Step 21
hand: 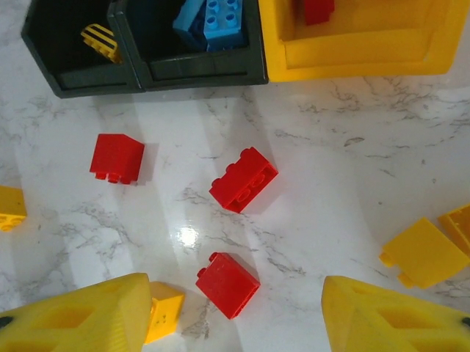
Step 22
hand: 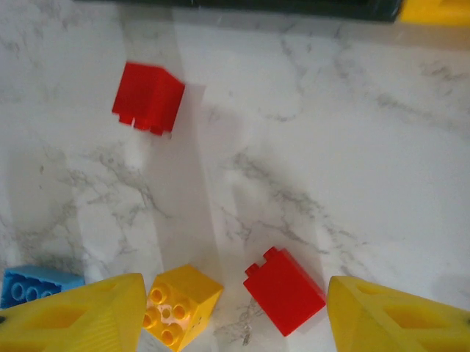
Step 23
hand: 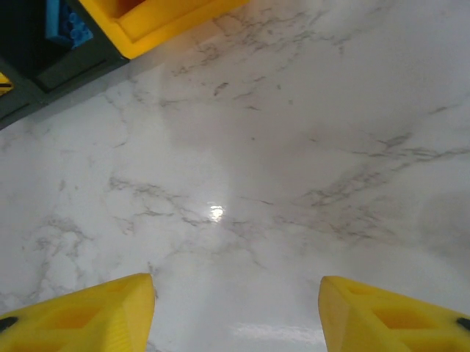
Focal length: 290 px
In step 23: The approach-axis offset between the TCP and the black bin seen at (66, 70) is 204 millimetres.
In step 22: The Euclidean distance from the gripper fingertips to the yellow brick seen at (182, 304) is 77 millimetres.
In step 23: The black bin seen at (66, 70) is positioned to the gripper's left.
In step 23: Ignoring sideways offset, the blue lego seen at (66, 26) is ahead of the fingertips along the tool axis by 244 millimetres.
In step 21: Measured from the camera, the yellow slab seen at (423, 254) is 166 millimetres away.
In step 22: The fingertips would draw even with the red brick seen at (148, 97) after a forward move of 126 millimetres.
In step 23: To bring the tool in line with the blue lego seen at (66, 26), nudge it left.
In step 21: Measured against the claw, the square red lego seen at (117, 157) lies left.
